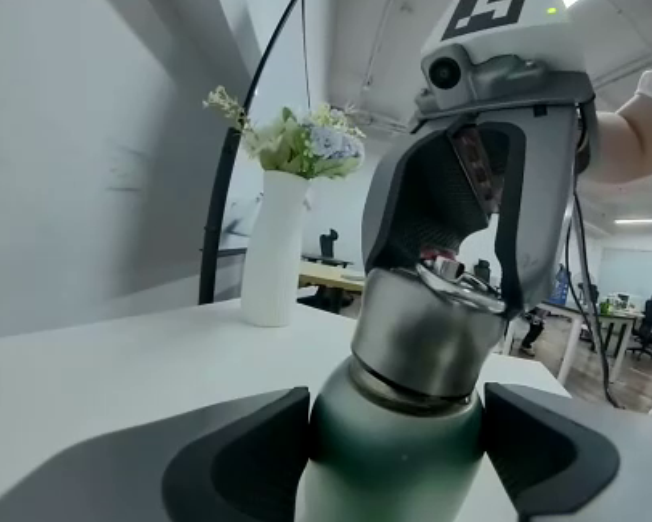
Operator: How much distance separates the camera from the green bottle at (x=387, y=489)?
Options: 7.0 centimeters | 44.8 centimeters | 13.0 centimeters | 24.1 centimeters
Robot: 7.0 centimeters
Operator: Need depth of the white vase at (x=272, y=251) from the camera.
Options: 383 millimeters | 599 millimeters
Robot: 383 millimeters
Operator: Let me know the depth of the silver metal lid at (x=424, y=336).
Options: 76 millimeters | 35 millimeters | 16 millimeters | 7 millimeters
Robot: 76 millimeters
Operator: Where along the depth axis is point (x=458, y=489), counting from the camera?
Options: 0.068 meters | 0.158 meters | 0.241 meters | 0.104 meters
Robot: 0.068 meters
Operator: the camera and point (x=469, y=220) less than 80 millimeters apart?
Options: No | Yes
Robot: No
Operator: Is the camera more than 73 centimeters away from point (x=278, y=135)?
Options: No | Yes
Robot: No
